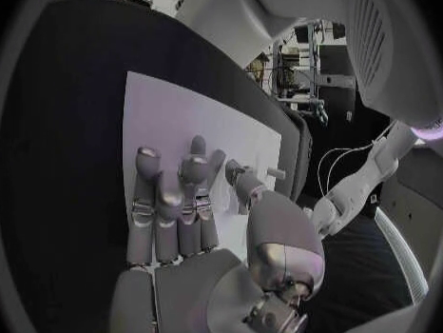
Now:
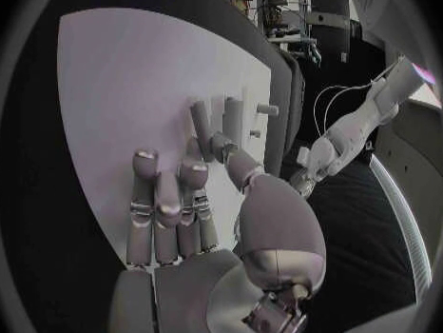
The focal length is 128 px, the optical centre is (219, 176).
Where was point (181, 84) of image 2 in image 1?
[210, 151]
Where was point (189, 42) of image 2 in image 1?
[220, 117]
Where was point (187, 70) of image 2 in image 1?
[216, 141]
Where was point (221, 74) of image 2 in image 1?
[241, 144]
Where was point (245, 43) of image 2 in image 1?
[261, 115]
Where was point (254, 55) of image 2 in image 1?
[267, 125]
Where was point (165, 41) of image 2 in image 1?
[204, 115]
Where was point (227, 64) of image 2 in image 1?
[246, 135]
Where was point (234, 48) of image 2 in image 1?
[252, 121]
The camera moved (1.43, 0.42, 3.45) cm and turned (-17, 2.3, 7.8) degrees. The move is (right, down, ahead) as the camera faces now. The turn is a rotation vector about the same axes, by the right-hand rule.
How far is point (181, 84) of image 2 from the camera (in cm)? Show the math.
In image 1: (210, 151)
Lens distortion: too large to triangulate
Depth ≈ 10.8 cm
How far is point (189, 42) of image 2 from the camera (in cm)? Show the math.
In image 1: (220, 117)
Lens distortion: too large to triangulate
Depth ≈ 10.0 cm
